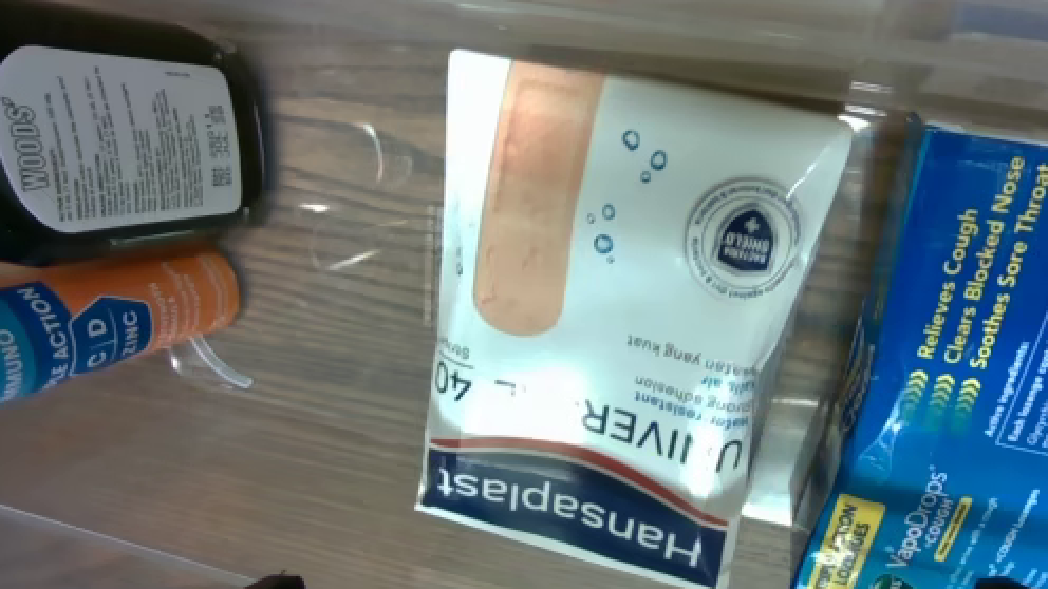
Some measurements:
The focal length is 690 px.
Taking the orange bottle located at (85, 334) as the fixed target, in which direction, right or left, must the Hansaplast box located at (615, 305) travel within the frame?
left
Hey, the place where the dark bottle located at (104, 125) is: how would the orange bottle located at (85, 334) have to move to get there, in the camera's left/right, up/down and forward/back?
right 0.013 metres, up 0.046 metres and back 0.011 metres
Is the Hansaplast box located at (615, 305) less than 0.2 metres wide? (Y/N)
Y
